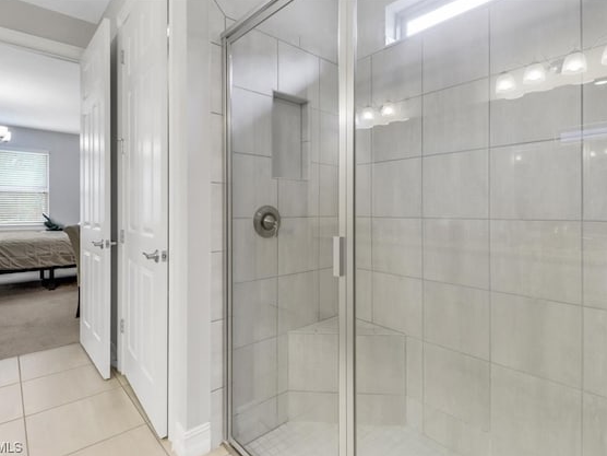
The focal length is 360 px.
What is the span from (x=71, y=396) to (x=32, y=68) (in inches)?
136

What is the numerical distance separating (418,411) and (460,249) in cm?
80

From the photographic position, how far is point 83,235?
2708mm

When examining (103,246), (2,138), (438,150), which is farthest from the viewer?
(2,138)

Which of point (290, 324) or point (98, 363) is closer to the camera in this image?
point (290, 324)

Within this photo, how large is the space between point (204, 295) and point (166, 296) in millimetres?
195

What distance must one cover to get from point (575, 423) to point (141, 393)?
1979 mm

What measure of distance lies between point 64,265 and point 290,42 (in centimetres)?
464

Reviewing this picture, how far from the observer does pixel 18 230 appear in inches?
239

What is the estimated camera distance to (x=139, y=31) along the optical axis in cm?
189

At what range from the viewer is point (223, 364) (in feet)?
5.46

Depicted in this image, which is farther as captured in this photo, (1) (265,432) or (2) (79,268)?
(2) (79,268)

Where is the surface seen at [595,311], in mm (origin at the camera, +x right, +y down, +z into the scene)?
(1026, 292, 1286)

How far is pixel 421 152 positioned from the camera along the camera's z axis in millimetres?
1802

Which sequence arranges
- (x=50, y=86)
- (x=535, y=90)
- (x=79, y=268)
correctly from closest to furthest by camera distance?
(x=535, y=90), (x=79, y=268), (x=50, y=86)

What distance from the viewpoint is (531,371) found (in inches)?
58.5

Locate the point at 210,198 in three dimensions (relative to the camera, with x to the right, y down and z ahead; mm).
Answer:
(-416, -131, 1589)

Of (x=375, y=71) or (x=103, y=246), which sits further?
(x=103, y=246)

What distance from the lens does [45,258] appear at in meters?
4.58

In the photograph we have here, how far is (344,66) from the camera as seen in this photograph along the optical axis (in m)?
1.27

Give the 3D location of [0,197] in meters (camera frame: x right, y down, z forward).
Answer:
(-5.08, -0.51, 5.90)

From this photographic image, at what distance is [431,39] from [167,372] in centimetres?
201

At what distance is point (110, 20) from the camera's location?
2388 millimetres
